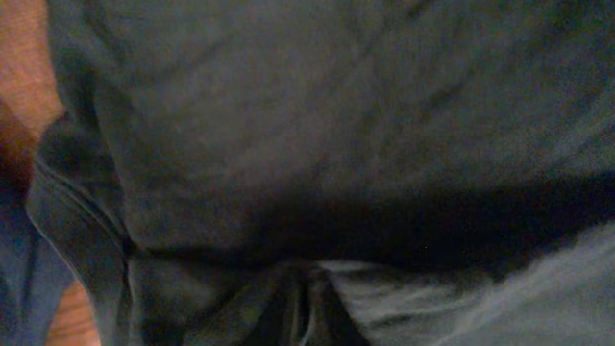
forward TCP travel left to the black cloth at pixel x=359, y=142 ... 6.0 cm
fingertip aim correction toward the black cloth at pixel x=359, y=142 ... 2.3 cm right, then 2.3 cm up
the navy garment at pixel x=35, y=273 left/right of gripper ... Left
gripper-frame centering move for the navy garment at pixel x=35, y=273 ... 11.3 cm left, then 2.2 cm down
